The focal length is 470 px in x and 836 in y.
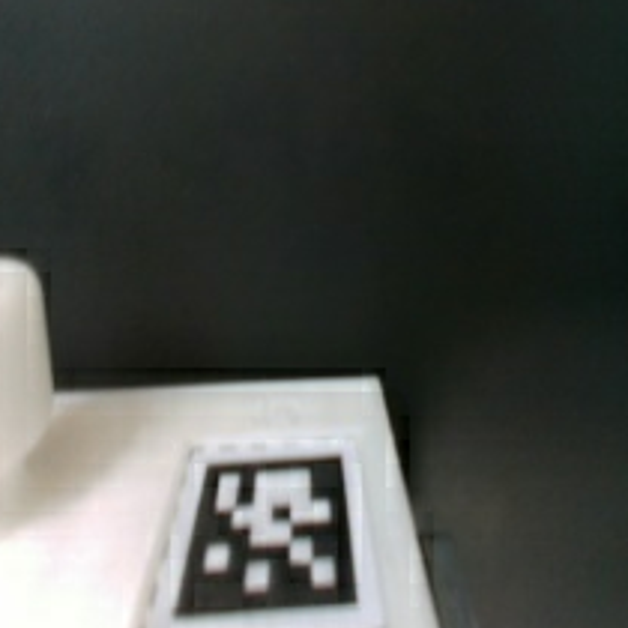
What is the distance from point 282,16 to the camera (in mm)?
79

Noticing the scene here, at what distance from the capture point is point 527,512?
0.096 m

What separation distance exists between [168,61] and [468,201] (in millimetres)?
54

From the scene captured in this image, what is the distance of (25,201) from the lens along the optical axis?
84 millimetres

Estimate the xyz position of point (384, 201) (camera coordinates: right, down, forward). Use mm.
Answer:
(13, -11, 85)

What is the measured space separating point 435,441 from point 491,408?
0.038ft

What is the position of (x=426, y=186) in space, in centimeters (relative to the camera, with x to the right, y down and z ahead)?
(2.0, -1.3, 8.5)

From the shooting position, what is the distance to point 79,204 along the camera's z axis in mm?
84

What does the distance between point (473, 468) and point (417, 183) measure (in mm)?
35

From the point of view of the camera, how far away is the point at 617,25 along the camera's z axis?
0.082 m

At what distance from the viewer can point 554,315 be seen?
90 millimetres

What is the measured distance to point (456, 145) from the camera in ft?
0.277

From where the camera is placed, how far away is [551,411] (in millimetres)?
93

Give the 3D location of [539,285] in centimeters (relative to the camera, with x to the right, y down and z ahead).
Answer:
(4.3, -0.3, 8.9)

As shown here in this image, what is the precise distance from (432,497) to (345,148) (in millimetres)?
44

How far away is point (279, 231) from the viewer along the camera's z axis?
0.085 meters
